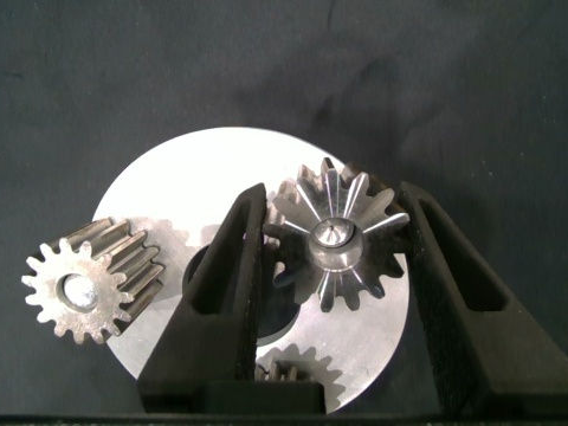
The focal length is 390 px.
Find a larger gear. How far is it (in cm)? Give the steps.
Pixel: (333, 228)
Edge pixels: (268, 214), (397, 262)
Apparent size = √((397 − 268)² + (262 − 214)²) = 138 px
True size ≈ 3.7 cm
Depth = focal length × true size / apparent size = 390 × 3.7 / 138 = 10.5 cm
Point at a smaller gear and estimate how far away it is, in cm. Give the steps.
Pixel: (96, 285)
Edge pixels: (73, 233), (118, 334)
Apparent size = √((118 − 73)² + (334 − 233)²) = 111 px
True size ≈ 3.9 cm
Depth = focal length × true size / apparent size = 390 × 3.9 / 111 = 13.7 cm
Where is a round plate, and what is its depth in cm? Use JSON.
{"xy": [173, 193], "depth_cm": 14.8}
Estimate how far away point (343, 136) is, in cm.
14.7
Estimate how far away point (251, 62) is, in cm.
14.4
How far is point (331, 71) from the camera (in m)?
0.142
